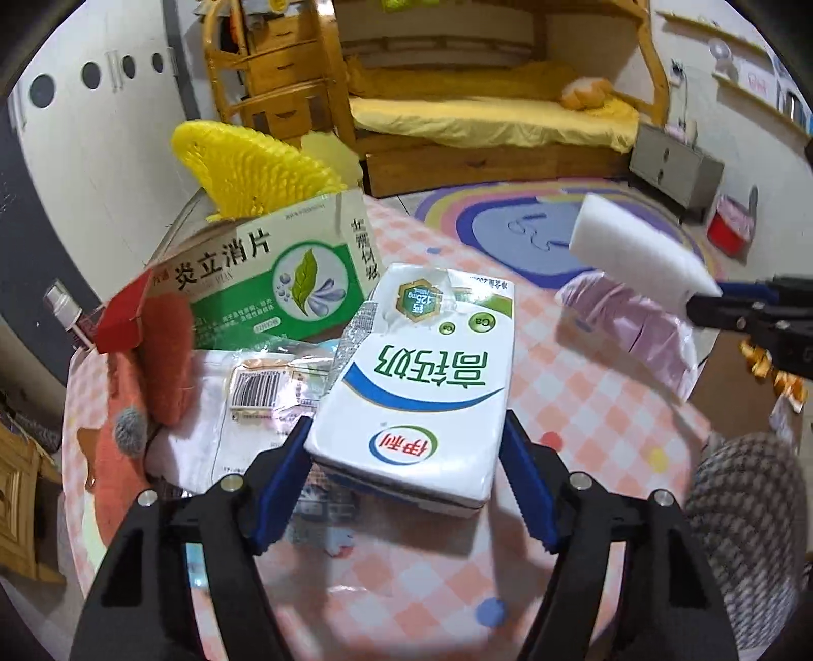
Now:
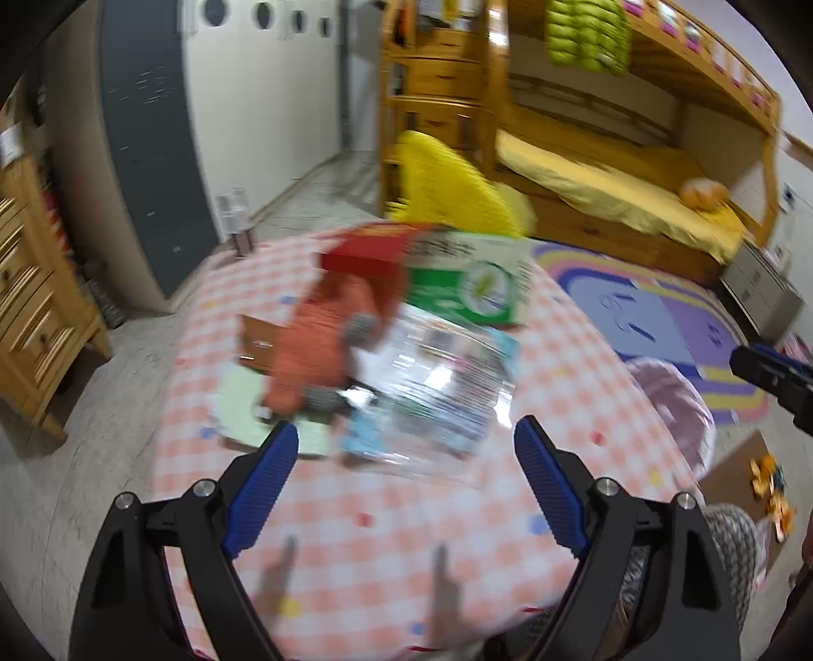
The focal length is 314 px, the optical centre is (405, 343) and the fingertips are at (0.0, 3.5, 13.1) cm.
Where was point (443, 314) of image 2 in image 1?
[262, 344]
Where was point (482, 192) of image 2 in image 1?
[273, 156]
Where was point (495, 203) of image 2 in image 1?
[294, 161]
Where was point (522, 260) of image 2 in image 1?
[357, 219]
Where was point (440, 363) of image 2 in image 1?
[260, 425]
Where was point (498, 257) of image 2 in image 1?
[312, 230]
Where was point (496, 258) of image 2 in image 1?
[309, 232]
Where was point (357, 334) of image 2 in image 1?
[121, 442]
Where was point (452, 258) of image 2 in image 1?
[252, 260]
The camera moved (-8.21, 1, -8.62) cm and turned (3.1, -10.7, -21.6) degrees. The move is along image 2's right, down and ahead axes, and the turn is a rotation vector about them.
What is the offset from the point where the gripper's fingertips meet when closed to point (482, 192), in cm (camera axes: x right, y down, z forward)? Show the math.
In image 1: (273, 156)
Lens distortion: too large to triangulate
Estimated depth ≈ 26.9 cm
Right of the camera ≈ 7.5 cm
Down from the camera ≈ -14.5 cm
From the fingertips = (right, down, depth) − fingertips = (7.5, -14.5, 26.9) − (0.0, 3.5, 13.1) = (7.5, -18.0, 13.8) cm
Would the fingertips close on that exact spot? no
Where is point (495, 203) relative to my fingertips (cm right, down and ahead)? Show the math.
In image 1: (294, 161)
Lens distortion: too large to triangulate
Estimated depth ≈ 27.2 cm
Right of the camera ≈ 8.7 cm
Down from the camera ≈ -13.5 cm
From the fingertips = (right, down, depth) − fingertips = (8.7, -13.5, 27.2) − (0.0, 3.5, 13.1) = (8.7, -17.0, 14.1) cm
Would the fingertips close on that exact spot? no
